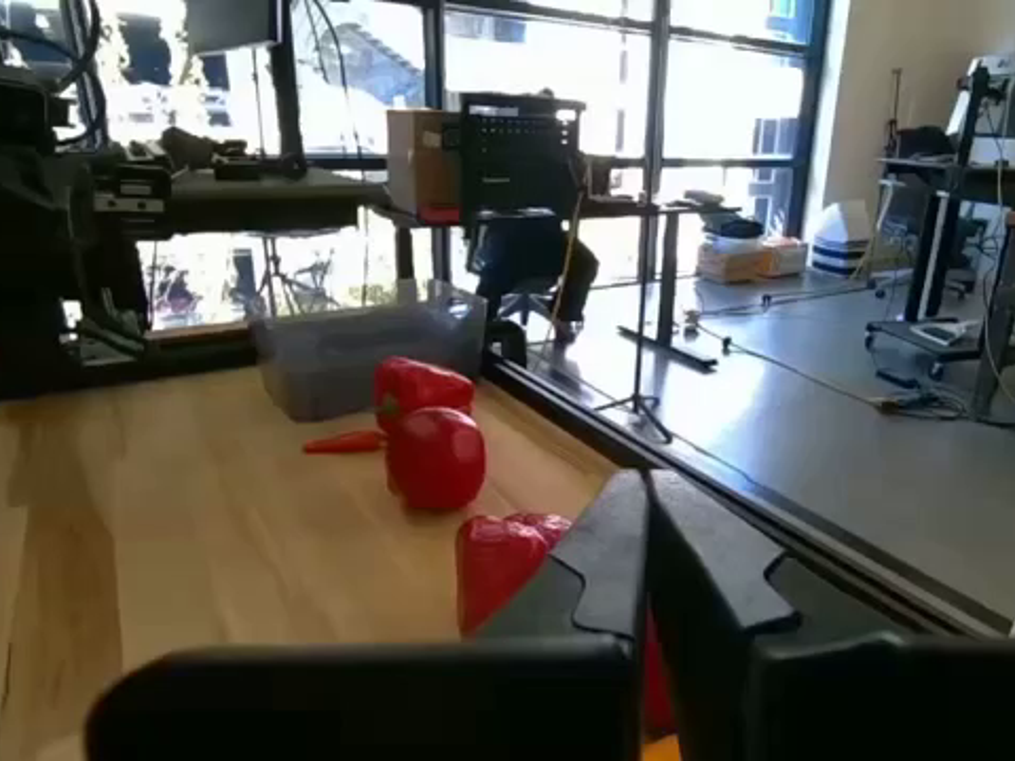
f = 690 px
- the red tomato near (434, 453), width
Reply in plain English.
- Around 64 millimeters, I'd say.
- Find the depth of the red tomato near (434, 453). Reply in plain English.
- I'd estimate 431 millimeters.
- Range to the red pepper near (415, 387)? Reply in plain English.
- Looks like 516 millimeters.
